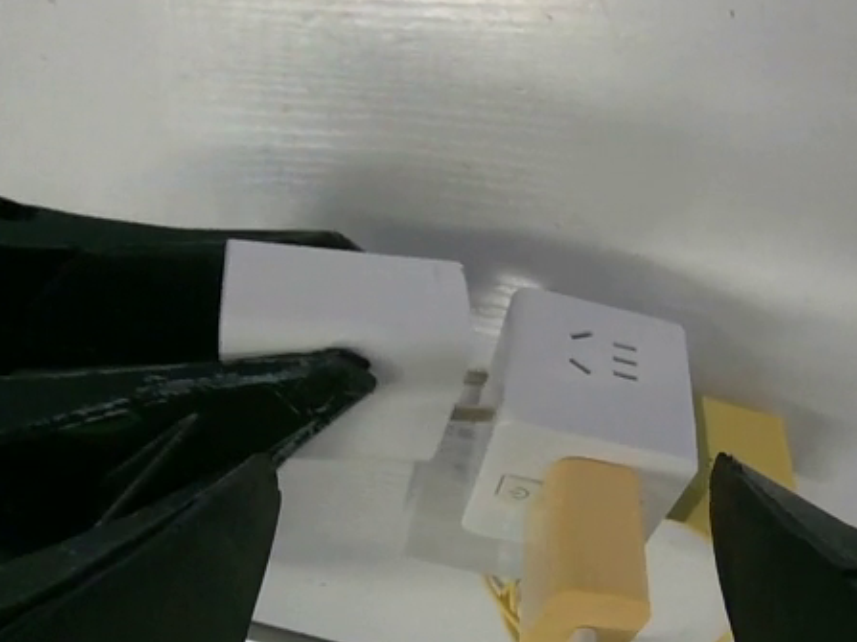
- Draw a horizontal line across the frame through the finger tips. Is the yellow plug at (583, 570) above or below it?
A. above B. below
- B. below
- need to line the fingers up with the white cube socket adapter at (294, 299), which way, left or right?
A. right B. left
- B. left
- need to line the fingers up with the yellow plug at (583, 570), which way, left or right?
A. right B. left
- A. right
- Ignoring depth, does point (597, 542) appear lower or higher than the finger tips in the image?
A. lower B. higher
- A. lower
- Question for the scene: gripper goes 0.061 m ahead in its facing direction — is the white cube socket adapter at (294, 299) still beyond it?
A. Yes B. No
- B. No
